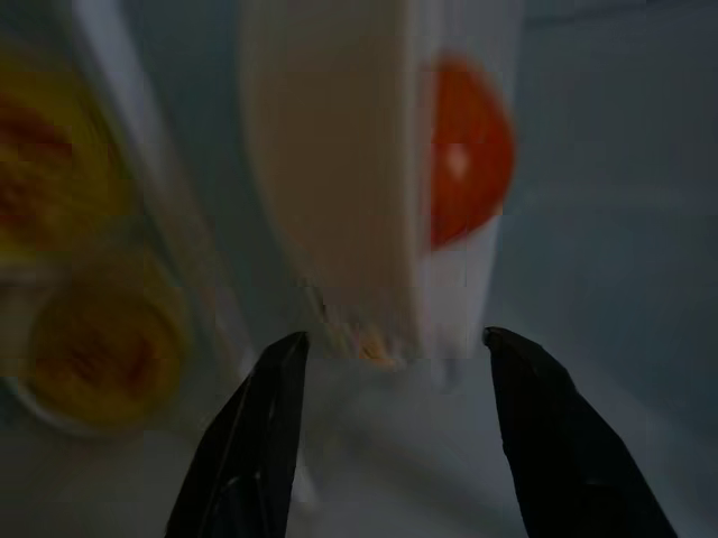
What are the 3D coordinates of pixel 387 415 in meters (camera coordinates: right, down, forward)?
(0.013, 0.070, 0.207)

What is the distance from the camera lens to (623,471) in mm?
67

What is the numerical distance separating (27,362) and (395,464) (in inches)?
6.45

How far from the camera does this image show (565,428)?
0.073 meters

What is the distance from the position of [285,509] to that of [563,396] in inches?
2.09

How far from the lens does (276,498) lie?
0.076m

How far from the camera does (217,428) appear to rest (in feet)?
0.245

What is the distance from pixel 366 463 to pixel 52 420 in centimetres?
14.4

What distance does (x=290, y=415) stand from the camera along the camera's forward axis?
0.088m

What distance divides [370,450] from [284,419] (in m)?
0.125

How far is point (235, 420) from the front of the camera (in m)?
0.076

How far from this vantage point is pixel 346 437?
202mm

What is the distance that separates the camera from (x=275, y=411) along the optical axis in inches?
3.09

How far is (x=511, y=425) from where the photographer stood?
0.093 m

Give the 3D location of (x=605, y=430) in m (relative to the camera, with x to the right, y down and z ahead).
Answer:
(0.040, 0.027, 0.073)

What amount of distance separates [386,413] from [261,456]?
0.478 ft

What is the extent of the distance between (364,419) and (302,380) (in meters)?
0.119

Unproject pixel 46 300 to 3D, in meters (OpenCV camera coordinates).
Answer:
(-0.137, 0.017, 0.199)
